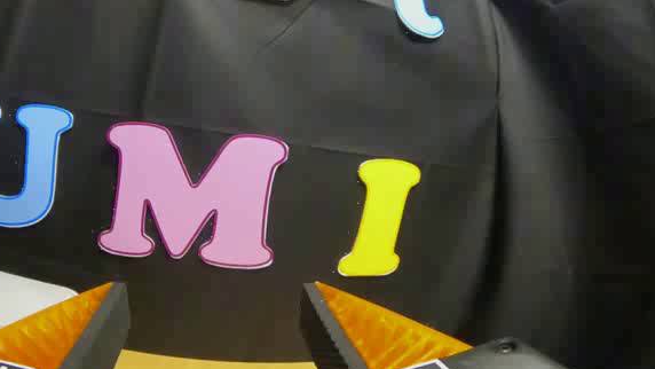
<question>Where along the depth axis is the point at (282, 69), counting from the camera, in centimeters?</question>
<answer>74.2</answer>
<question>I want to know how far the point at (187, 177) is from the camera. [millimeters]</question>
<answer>691</answer>
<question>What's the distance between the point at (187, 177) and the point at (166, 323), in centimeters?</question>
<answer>40.6</answer>
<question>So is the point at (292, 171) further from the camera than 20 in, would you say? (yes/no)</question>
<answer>yes</answer>
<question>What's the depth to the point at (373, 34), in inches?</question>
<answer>32.1</answer>
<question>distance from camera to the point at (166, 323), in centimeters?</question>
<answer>74.0</answer>
